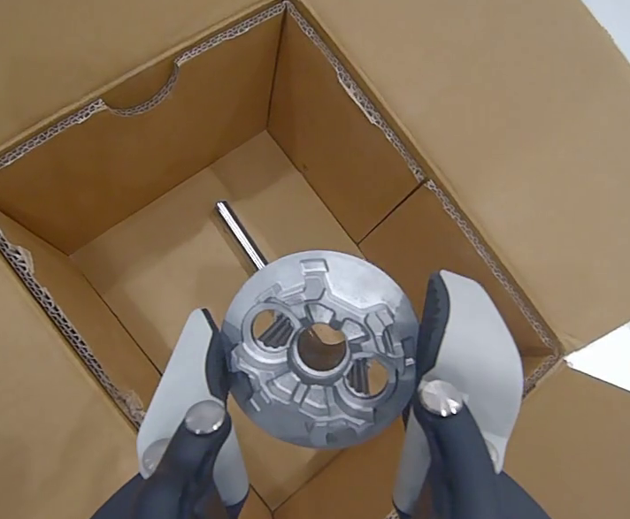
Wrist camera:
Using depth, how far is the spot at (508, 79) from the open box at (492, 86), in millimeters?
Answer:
10 mm
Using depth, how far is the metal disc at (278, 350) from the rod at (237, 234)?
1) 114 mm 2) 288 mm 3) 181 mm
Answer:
2
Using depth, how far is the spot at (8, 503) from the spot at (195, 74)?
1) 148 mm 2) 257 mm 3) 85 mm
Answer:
2
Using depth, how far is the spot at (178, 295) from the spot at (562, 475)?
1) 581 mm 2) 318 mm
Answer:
2
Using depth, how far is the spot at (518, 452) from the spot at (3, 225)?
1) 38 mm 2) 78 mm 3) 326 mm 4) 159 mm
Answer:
3
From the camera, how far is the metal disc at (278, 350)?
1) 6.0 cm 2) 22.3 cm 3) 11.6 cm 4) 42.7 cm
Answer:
3
